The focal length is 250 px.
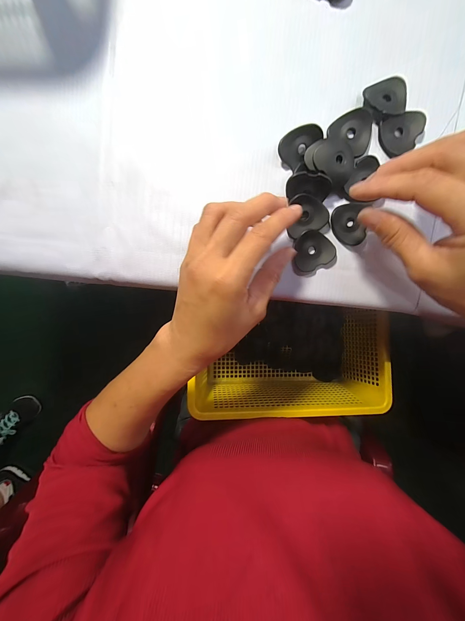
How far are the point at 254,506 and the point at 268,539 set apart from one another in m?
0.02

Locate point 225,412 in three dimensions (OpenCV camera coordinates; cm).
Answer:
(-1.0, 14.3, 34.2)

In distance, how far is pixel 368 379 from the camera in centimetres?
40.2

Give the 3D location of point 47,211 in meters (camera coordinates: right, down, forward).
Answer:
(-0.167, -0.090, 0.222)

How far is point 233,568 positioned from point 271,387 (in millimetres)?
290

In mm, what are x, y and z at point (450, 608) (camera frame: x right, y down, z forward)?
(124, 169, 139)

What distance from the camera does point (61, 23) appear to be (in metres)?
0.21

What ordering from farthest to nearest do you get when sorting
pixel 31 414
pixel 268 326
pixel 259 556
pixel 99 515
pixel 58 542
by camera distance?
pixel 31 414, pixel 268 326, pixel 99 515, pixel 58 542, pixel 259 556

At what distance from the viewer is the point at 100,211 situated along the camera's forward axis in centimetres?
22.1

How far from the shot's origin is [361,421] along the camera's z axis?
1.616 feet

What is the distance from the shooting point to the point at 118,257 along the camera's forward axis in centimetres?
22.6

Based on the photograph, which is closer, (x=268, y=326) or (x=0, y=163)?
(x=0, y=163)

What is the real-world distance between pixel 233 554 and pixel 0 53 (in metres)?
0.43

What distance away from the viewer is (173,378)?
0.20 metres

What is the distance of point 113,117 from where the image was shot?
215 mm

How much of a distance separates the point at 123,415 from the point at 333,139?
295 mm

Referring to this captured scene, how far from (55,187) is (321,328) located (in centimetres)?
42.1

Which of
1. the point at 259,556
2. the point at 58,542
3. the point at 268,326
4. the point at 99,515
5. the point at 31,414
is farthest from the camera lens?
the point at 31,414

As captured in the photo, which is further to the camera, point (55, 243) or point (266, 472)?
point (55, 243)

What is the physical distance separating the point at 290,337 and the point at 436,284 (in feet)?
1.01

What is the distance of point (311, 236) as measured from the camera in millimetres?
214

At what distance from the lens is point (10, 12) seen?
8.08 inches

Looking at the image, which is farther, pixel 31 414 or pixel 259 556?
pixel 31 414
